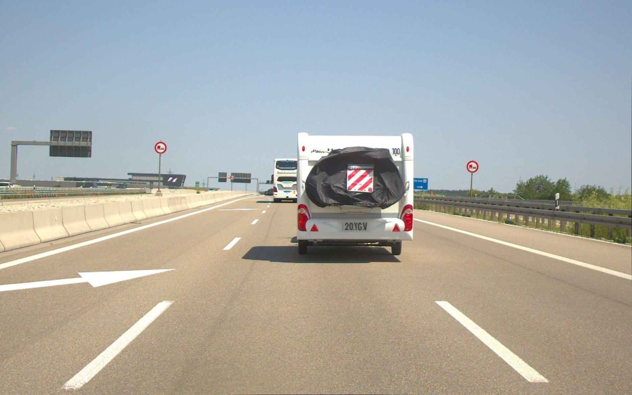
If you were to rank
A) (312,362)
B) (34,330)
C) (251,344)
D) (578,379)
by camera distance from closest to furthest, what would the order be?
(578,379) < (312,362) < (251,344) < (34,330)

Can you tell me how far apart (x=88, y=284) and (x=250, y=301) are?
10.8 ft

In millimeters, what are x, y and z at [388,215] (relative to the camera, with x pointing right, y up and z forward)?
(1379, -409, 20756)

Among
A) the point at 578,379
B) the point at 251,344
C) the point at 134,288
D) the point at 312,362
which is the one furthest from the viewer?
the point at 134,288

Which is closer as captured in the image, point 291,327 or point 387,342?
point 387,342

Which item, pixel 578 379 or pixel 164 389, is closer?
pixel 164 389

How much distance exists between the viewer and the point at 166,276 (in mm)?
18392

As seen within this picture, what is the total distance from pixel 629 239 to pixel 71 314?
22135 millimetres

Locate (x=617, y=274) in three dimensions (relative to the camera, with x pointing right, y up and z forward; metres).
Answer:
(5.37, -1.42, 19.96)

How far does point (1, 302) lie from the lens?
14.3 m

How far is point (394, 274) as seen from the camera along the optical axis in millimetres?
18923

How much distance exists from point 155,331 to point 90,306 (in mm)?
2459

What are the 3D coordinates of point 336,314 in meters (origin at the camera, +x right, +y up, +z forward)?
(0.27, -1.41, 13.17)

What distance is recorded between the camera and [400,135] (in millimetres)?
20917

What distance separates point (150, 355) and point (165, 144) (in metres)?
57.8

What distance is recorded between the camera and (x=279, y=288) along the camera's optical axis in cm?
1643

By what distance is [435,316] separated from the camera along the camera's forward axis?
13123mm

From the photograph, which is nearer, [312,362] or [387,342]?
[312,362]

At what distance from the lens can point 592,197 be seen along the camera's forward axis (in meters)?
40.2

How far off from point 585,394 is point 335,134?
13090 mm

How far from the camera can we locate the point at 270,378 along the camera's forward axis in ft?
29.1

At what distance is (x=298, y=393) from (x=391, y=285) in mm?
8920

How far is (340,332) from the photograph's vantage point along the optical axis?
11.5 m
